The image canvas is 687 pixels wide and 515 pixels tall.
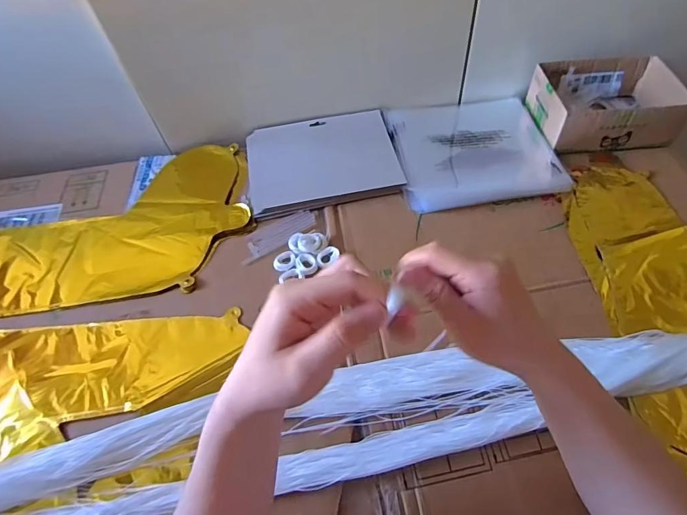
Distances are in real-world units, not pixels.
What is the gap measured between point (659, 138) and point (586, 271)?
0.845ft

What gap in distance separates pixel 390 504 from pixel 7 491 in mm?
334

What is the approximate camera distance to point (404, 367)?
424 millimetres

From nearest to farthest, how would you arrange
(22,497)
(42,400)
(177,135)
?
(22,497), (42,400), (177,135)

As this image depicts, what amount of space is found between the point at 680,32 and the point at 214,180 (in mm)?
832

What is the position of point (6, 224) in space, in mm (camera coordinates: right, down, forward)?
(-445, -44, 598)

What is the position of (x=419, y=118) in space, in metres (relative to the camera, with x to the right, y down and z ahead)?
(0.121, -0.217, 0.655)

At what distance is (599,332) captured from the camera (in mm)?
445

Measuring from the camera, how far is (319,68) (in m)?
0.686

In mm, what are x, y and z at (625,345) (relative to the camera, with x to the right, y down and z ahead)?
(290, 90, 414)

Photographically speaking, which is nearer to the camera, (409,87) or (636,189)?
(636,189)

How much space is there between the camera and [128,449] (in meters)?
0.405

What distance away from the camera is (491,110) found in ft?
2.187

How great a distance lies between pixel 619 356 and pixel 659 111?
0.355 meters

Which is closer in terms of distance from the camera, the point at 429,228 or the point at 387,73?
the point at 429,228

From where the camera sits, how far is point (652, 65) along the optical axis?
1.994 ft

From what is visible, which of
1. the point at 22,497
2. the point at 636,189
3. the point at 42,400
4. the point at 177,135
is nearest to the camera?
the point at 22,497

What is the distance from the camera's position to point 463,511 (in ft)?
1.229

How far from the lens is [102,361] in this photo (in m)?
0.468

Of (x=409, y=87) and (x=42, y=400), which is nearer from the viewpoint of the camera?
(x=42, y=400)

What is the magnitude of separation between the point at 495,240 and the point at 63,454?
1.638ft

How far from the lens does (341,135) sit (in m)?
0.642

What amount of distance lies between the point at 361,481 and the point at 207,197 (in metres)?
0.410
